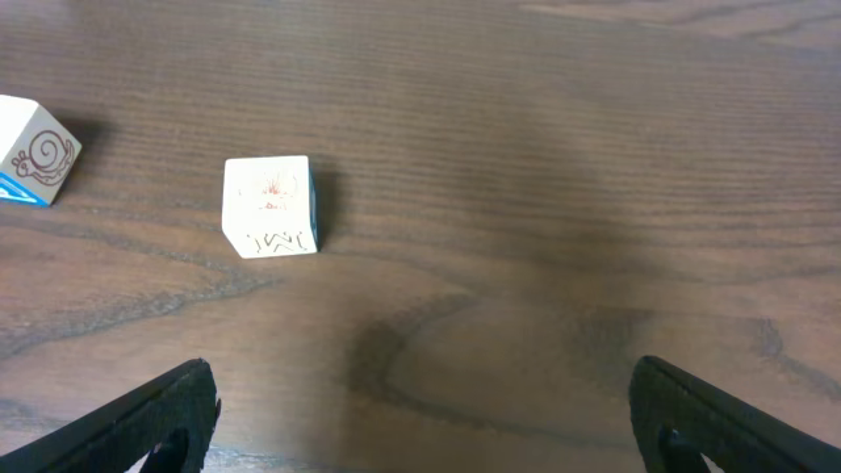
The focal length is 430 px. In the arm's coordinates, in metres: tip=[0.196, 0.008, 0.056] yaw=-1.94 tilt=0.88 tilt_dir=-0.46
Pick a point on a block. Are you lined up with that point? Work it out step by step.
Block: at (40, 146)
Going straight down, the gripper lands at: (397, 409)
Gap right in the picture ≈ -0.139 m
Gap up in the picture ≈ 0.089 m
Picture right, in the arm's axes = (cos(yaw), sin(yaw)) = (cos(-1.94), sin(-1.94)) = (-0.361, -0.933)
Picture up, in the arm's axes = (-sin(yaw), cos(yaw)) = (0.933, -0.361)
Move = gap right * picture right + gap up * picture up = -0.139 * (-0.361, -0.933) + 0.089 * (0.933, -0.361) = (0.133, 0.098) m
Target = tip + move = (0.196, 0.008) + (0.133, 0.098) = (0.329, 0.106) m
Length of the move = sqrt(0.133^2 + 0.098^2) = 0.165 m
Lined up (within 0.02 m)? 0.165 >= 0.02, so no
